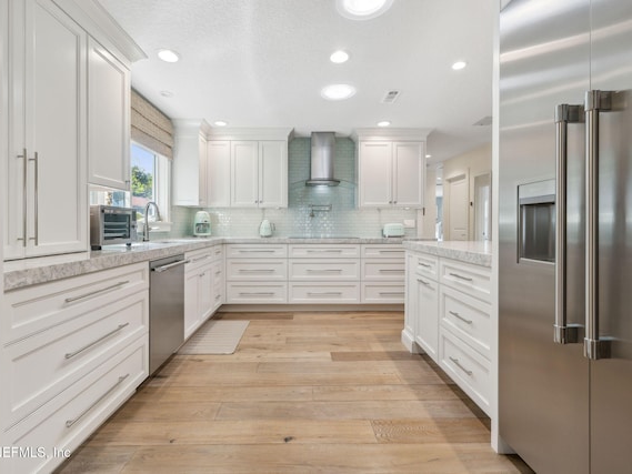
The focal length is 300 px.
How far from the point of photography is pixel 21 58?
1.21 meters

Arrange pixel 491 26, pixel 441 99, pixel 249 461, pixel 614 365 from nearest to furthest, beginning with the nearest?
1. pixel 614 365
2. pixel 249 461
3. pixel 491 26
4. pixel 441 99

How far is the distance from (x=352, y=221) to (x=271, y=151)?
1573mm

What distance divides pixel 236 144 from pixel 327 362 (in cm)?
309

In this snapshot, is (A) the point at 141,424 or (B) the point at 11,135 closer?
(B) the point at 11,135

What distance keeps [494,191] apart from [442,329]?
3.30 feet

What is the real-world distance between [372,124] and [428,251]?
2477 millimetres

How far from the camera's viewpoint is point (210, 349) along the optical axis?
260cm

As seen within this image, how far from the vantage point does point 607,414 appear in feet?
2.87

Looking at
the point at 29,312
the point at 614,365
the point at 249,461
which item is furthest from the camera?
the point at 249,461

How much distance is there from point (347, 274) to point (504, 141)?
279 centimetres

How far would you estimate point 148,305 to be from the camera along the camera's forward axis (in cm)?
186

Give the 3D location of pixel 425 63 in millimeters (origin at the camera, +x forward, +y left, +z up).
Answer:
(2516, -901, 1428)

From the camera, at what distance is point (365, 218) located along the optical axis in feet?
15.1

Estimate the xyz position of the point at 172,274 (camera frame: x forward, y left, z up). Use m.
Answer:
(2.20, 1.08, -0.28)

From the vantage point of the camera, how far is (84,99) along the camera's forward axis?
1.57m

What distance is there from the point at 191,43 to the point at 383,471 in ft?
9.26

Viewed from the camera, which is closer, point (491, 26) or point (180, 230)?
point (491, 26)

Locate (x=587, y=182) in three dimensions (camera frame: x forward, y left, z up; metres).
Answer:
(0.86, -0.74, 0.15)

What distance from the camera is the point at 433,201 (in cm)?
749

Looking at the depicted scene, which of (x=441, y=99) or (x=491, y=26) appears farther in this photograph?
(x=441, y=99)

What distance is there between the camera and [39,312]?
1055mm

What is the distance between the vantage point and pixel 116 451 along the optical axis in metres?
1.37
